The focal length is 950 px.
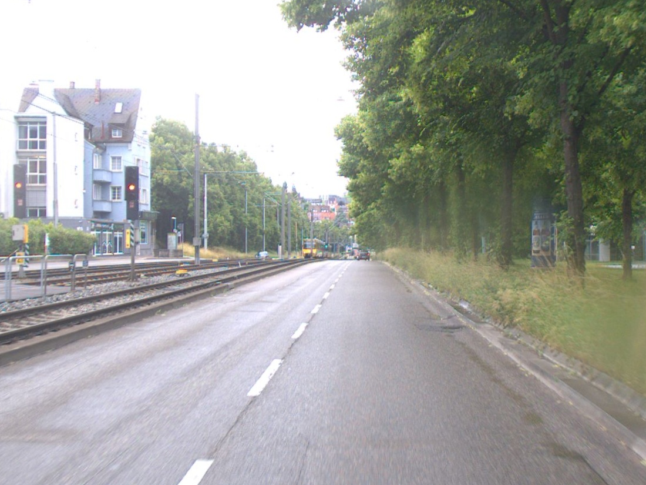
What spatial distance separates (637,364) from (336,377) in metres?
3.72

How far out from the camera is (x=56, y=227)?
248 ft

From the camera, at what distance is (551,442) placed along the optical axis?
769cm

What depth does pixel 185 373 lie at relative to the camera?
37.1ft

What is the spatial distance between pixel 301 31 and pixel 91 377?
8404 millimetres

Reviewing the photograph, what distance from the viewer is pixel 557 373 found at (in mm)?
10658

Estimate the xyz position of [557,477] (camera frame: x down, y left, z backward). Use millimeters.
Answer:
(1553, -1621, -6497)

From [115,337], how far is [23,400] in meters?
6.19

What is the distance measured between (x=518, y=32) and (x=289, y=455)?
38.7 ft

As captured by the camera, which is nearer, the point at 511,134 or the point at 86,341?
the point at 86,341

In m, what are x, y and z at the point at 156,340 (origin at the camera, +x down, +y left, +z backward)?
(1.46, 2.59, -15.01)

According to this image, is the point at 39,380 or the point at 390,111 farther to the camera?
the point at 390,111

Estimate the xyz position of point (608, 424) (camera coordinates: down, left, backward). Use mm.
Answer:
(1507, -2482, -8108)

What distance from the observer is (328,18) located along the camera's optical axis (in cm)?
1685

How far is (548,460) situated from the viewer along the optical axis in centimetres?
709

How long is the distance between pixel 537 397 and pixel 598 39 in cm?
663

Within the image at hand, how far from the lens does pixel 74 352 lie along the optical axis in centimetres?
1335

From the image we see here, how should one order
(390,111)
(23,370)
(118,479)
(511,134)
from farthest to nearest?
(390,111)
(511,134)
(23,370)
(118,479)

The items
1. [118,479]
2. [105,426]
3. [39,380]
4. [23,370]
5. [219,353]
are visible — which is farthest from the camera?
[219,353]

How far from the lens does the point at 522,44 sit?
16.7 metres

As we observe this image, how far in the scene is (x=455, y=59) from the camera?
1694 cm

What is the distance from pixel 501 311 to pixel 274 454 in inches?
361

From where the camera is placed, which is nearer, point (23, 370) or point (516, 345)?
point (23, 370)
